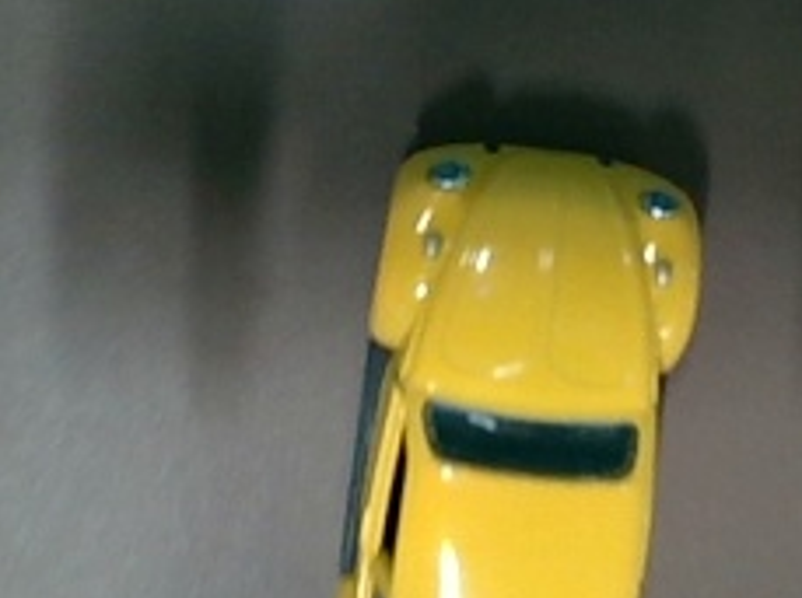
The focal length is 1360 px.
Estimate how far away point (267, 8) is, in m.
0.192
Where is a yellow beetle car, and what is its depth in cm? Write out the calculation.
Location: (506, 480)
Edge pixels: (354, 468), (654, 521)
Span in the image = √((654 − 354)² + (521 − 468)²) = 305 px
True span ≈ 3.9 cm
Distance = focal length × true span ÷ span in the image = 1360 × 3.9 ÷ 305 = 17.4 cm
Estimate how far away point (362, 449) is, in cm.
18.9
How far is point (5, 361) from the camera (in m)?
0.196
